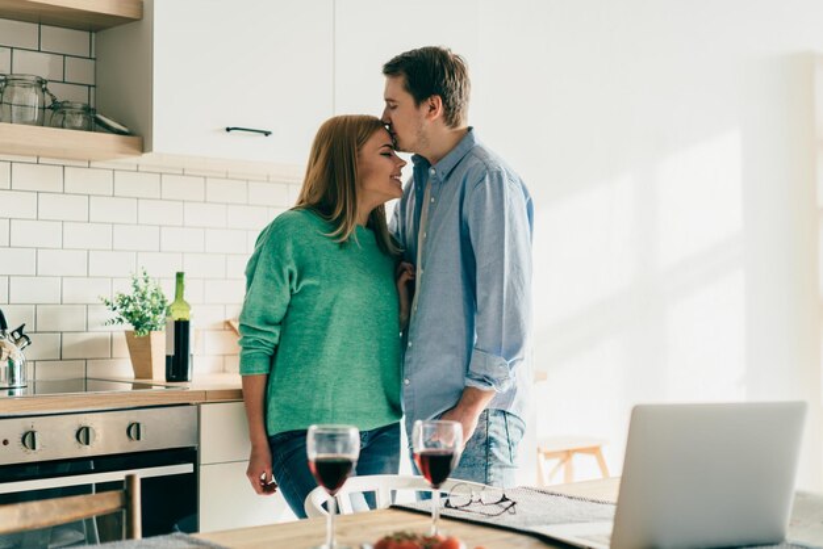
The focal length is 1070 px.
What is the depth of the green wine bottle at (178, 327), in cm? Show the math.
Edges: (178, 271), (178, 382)
Actual size ≈ 32.9 cm
Apparent size = 382 - 271 = 111 px
Distance from the camera = focal length × actual size / apparent size = 1070 × 32.9 / 111 = 317.1 cm
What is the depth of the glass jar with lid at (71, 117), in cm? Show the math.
Edges: (51, 113), (93, 118)
Actual size ≈ 12.7 cm
Apparent size = √((93 - 51)² + (118 - 113)²) = 42 px
Distance from the camera = focal length × actual size / apparent size = 1070 × 12.7 / 42 = 323.5 cm
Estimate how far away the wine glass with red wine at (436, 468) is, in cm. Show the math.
Edges: (437, 420), (437, 534)
Actual size ≈ 15.8 cm
Apparent size = 534 - 420 = 114 px
Distance from the camera = focal length × actual size / apparent size = 1070 × 15.8 / 114 = 148.3 cm
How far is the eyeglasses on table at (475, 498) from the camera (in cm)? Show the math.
Edges: (442, 498), (517, 508)
Actual size ≈ 12.7 cm
Apparent size = √((517 - 442)² + (508 - 498)²) = 76 px
Distance from the camera = focal length × actual size / apparent size = 1070 × 12.7 / 76 = 178.8 cm
